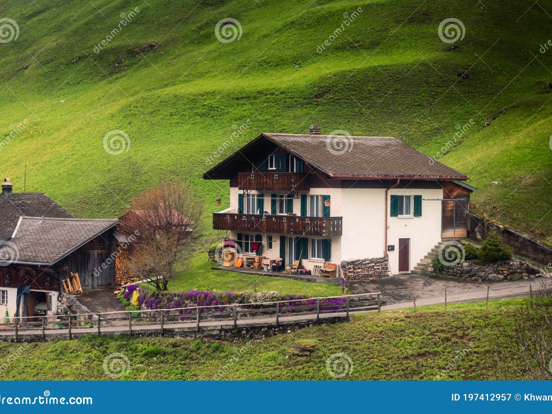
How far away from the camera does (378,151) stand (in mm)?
42675

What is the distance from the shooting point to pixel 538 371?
863 inches

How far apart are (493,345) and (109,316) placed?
19.4 metres

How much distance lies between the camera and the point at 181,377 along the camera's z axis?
27.9m

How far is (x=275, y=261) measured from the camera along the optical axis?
40410mm

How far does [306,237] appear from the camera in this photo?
39.4m

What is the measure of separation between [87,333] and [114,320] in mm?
1825

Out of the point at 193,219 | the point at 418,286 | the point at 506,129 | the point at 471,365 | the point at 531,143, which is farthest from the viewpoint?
the point at 506,129

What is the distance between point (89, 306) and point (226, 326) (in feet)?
35.5

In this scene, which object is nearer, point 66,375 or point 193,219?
point 66,375

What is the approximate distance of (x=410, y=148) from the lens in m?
44.6

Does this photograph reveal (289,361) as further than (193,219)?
No

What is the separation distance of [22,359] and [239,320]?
1056 cm

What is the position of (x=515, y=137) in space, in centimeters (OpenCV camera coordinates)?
(2109, -610, 5993)

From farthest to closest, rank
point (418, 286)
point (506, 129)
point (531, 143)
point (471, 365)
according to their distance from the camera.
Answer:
point (506, 129) > point (531, 143) > point (418, 286) > point (471, 365)

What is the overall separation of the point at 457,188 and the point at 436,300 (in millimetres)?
11721

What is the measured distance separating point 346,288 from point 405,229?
7.07m

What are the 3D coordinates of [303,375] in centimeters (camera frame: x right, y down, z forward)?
(105, 646, 2621)

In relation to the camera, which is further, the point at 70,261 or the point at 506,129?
the point at 506,129

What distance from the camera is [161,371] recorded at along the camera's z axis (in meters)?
28.6

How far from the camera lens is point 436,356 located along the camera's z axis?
85.1 ft

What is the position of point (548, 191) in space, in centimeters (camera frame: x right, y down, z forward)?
(1830, -106, 4575)

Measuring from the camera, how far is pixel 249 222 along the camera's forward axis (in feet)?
137
